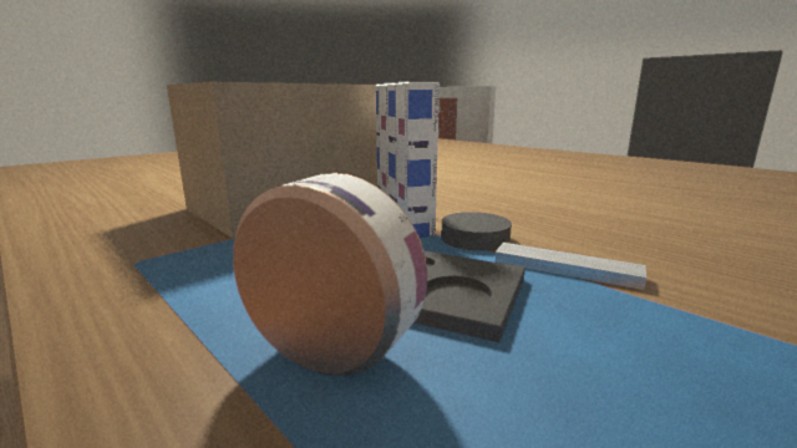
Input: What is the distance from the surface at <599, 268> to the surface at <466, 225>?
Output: Approximately 105 millimeters
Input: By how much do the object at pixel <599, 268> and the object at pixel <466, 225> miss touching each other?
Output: Approximately 8 millimeters
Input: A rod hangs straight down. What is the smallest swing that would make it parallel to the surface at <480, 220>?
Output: Approximately 90 deg
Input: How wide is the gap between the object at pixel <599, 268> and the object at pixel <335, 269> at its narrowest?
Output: Approximately 131 millimeters
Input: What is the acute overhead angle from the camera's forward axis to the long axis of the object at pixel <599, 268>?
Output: Approximately 62 deg
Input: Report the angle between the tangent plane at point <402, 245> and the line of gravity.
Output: Approximately 28 deg
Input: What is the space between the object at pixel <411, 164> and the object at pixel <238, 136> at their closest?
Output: Approximately 15 millimeters
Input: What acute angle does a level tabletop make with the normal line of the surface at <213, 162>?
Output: Approximately 0 deg
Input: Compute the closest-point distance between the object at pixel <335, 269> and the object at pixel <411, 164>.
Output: Approximately 149 millimeters
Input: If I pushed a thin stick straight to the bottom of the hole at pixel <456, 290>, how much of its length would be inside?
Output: Approximately 6 millimeters
